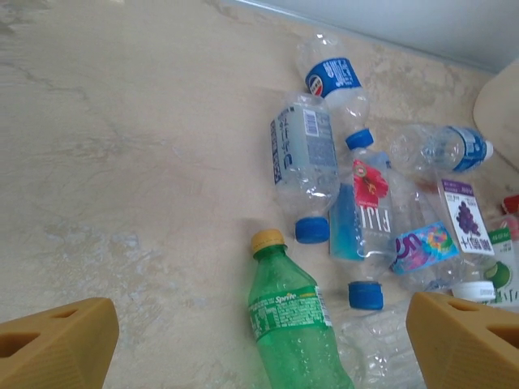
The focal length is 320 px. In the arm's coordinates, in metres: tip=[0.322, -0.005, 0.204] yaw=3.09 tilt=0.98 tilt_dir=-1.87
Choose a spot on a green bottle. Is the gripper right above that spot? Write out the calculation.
Green bottle: at (293, 330)
Going straight down, the gripper lands at: (176, 338)
Error right in the picture: about 0.077 m
Error up in the picture: about 0.005 m
Picture right, in the arm's axes = (cos(yaw), sin(yaw)) = (cos(3.09), sin(3.09)) = (-0.999, 0.052)
Picture up, in the arm's axes = (-sin(yaw), cos(yaw)) = (-0.052, -0.999)
Move = error right * picture right + error up * picture up = 0.077 * (-0.999, 0.052) + 0.005 * (-0.052, -0.999) = (-0.077, -0.001) m
Goal = tip + move = (0.322, -0.005) + (-0.077, -0.001) = (0.245, -0.006) m
Length of the move = sqrt((-0.077)^2 + (-0.001)^2) = 0.077 m
Lined up (within 0.02 m)? 0.077 >= 0.02, so no
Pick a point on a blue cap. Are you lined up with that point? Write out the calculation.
Blue cap: at (312, 230)
Going straight down, the gripper lands at: (176, 338)
Error right in the picture: about 0.110 m
Error up in the picture: about 0.094 m
Picture right, in the arm's axes = (cos(yaw), sin(yaw)) = (cos(3.09), sin(3.09)) = (-0.999, 0.052)
Picture up, in the arm's axes = (-sin(yaw), cos(yaw)) = (-0.052, -0.999)
Move = error right * picture right + error up * picture up = 0.110 * (-0.999, 0.052) + 0.094 * (-0.052, -0.999) = (-0.115, -0.088) m
Goal = tip + move = (0.322, -0.005) + (-0.115, -0.088) = (0.207, -0.093) m
Length of the move = sqrt((-0.115)^2 + (-0.088)^2) = 0.145 m
Lined up (within 0.02 m)? 0.145 >= 0.02, so no
